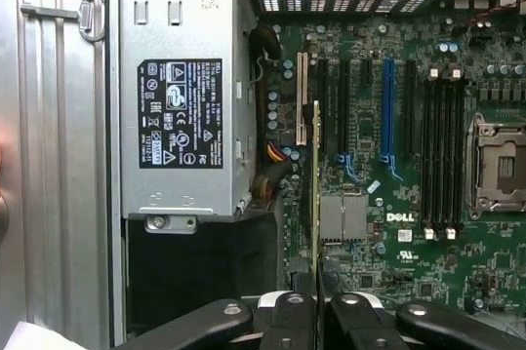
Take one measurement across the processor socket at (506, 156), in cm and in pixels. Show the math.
Actual size ~ 8.3 cm
Edge pixels: (506, 124), (506, 211)
Size in pixels = 211 - 124 = 87 px
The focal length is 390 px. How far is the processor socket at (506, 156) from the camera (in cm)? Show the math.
Distance = focal length * actual size / size in pixels = 390 * 8.3 / 87 = 37.2 cm
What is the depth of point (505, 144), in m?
0.363
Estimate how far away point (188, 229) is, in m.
0.229
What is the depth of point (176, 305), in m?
0.230
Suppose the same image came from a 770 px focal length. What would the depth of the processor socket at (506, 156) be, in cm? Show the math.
Distance = focal length * actual size / size in pixels = 770 * 8.3 / 87 = 73.5 cm
